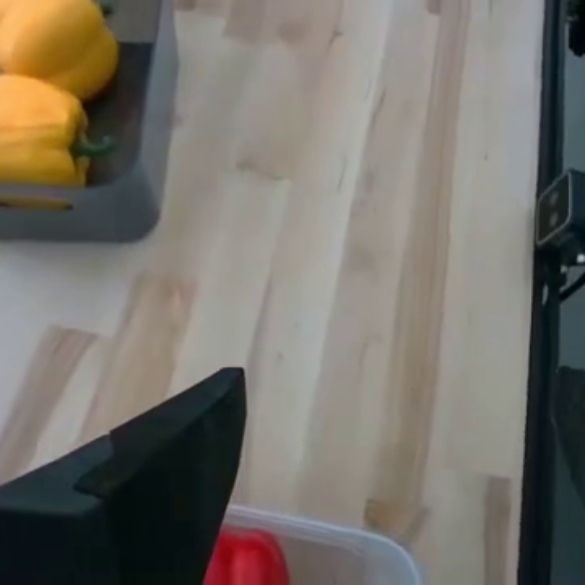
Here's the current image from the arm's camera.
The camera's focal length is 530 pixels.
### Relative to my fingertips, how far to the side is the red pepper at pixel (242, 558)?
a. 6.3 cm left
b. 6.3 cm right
a

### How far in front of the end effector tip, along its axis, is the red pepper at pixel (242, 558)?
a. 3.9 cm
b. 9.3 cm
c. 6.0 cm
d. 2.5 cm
b

